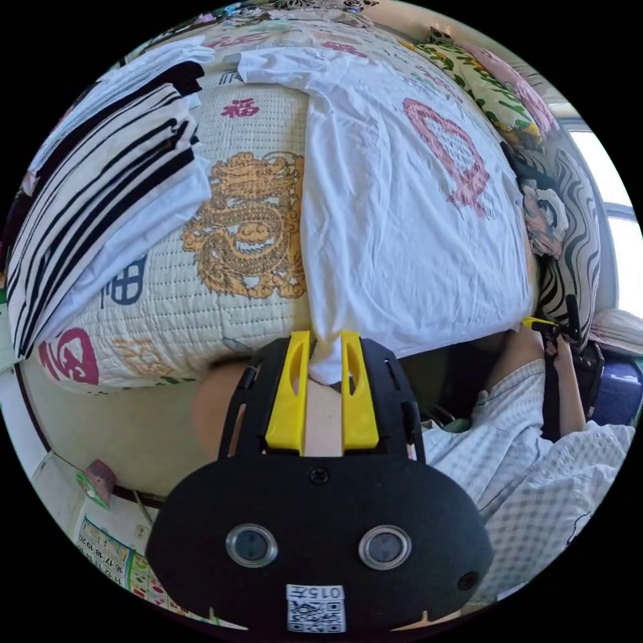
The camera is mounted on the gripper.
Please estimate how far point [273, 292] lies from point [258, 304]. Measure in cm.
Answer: ~1.7cm.
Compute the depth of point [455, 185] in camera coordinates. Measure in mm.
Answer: ~204mm.
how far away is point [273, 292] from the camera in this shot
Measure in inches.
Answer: ~6.4in.
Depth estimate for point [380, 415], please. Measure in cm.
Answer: ~6.9cm.
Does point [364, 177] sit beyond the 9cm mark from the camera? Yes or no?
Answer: Yes.
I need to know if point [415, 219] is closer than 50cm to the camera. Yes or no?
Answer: Yes.
